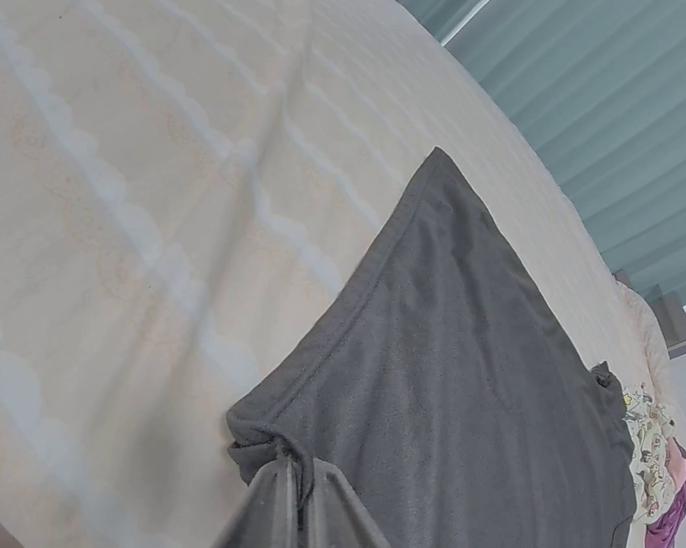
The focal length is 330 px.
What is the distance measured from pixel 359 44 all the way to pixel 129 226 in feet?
1.56

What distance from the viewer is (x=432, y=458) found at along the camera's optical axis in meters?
0.16

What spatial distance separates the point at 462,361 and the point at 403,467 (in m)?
0.09

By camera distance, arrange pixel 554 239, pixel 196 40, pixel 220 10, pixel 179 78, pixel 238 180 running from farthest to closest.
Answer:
pixel 554 239
pixel 220 10
pixel 196 40
pixel 179 78
pixel 238 180

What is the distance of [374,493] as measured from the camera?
133 millimetres

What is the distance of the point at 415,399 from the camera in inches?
6.85

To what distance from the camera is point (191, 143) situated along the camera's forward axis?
0.561 ft

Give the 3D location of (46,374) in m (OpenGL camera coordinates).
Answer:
(-0.101, -0.034, -0.085)

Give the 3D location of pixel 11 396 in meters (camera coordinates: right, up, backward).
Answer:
(-0.110, -0.040, -0.074)

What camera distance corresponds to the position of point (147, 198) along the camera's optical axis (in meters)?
0.14

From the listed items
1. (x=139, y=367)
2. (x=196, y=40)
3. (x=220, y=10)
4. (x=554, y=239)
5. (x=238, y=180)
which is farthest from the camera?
(x=554, y=239)

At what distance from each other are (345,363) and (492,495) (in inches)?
5.42

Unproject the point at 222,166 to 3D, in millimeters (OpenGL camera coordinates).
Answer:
(-63, 58, -166)

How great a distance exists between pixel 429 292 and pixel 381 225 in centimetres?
6.0

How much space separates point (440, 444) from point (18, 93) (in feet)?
0.98

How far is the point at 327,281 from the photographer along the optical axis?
0.19m

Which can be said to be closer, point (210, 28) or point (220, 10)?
point (210, 28)

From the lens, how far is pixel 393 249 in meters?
0.23

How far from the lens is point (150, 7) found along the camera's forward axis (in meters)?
0.21

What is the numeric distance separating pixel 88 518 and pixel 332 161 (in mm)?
252

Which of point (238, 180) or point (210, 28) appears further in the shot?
point (210, 28)

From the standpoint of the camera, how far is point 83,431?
8.5 cm

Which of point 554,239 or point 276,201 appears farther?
point 554,239
